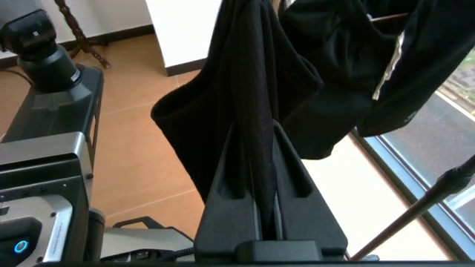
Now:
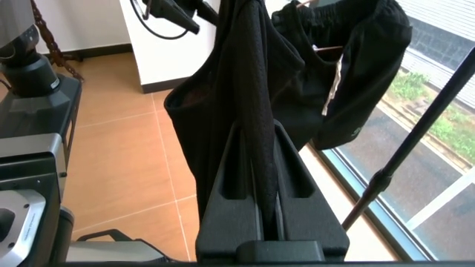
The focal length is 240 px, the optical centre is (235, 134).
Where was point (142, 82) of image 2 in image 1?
[166, 65]
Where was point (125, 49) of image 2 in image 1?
[148, 30]
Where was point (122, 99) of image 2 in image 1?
[147, 82]
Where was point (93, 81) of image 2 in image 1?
[118, 66]
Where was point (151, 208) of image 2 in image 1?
[181, 193]
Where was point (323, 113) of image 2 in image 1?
[374, 98]
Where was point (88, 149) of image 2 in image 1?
[118, 135]
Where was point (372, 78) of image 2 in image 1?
[443, 53]
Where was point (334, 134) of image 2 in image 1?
[382, 120]
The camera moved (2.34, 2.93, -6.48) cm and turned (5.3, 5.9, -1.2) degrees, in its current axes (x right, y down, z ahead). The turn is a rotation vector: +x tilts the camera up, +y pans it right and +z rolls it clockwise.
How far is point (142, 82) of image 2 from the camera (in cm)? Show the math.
Same point in image 1: (166, 65)
Lens distortion: small
Corrected for the turn = (166, 65) rotated by (-5.3, -5.9, 1.2) degrees = (142, 85)
Disparity in y = 85 - 82 = 3 px, too small to triangulate
Estimated depth ≈ 189.3 cm
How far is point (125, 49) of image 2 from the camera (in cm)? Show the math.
Same point in image 1: (148, 30)
Lens distortion: small
Corrected for the turn = (148, 30) rotated by (-5.3, -5.9, 1.2) degrees = (125, 50)
Disparity in y = 50 - 49 = 1 px, too small to triangulate
Estimated depth ≈ 231.8 cm
